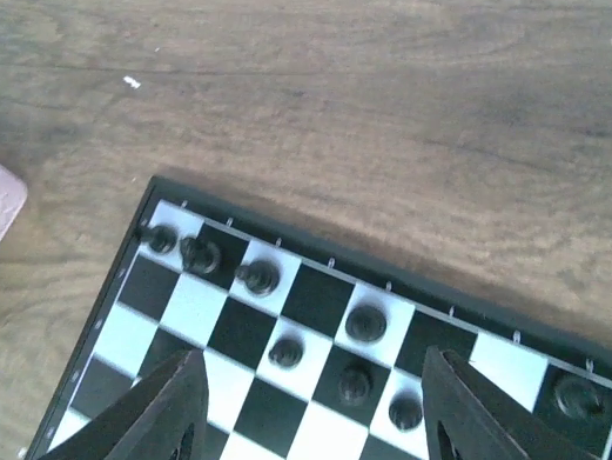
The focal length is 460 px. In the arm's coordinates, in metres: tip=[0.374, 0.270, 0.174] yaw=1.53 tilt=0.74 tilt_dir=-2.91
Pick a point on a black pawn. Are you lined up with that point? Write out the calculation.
Black pawn: at (364, 324)
Going straight down, the gripper lands at: (380, 355)
Error right in the image: about -0.007 m
Error up in the image: about 0.016 m
Image right, in the arm's axes = (cos(yaw), sin(yaw)) = (cos(1.53), sin(1.53)) = (0.041, 0.999)
Image up, in the arm's axes = (-sin(yaw), cos(yaw)) = (-0.999, 0.041)
Move = error right * image right + error up * image up = -0.007 * (0.041, 0.999) + 0.016 * (-0.999, 0.041) = (-0.016, -0.006) m
New position = tip + move = (0.374, 0.270) + (-0.016, -0.006) = (0.358, 0.264) m
Distance to move = sqrt((-0.016)^2 + (-0.006)^2) = 0.017 m
Lined up (within 0.02 m)? 0.017 < 0.02, so yes
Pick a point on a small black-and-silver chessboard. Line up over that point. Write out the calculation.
Small black-and-silver chessboard: at (283, 437)
Going straight down, the gripper lands at: (380, 355)
Error right in the image: about -0.049 m
Error up in the image: about -0.039 m
Image right, in the arm's axes = (cos(yaw), sin(yaw)) = (cos(1.53), sin(1.53)) = (0.041, 0.999)
Image up, in the arm's axes = (-sin(yaw), cos(yaw)) = (-0.999, 0.041)
Move = error right * image right + error up * image up = -0.049 * (0.041, 0.999) + (-0.039) * (-0.999, 0.041) = (0.037, -0.051) m
New position = tip + move = (0.374, 0.270) + (0.037, -0.051) = (0.411, 0.219) m
Distance to move = sqrt(0.037^2 + (-0.051)^2) = 0.063 m
Lined up to begin with (within 0.02 m)? 0.063 >= 0.02, so no
